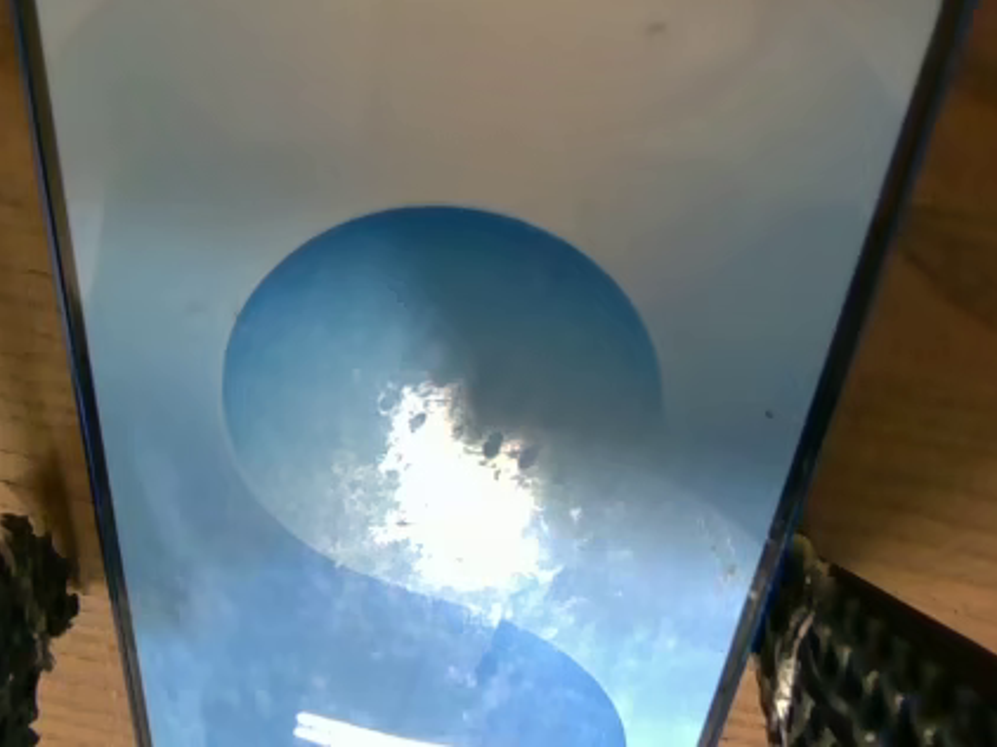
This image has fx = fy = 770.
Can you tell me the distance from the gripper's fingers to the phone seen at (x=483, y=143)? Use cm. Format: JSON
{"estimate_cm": 5.6}
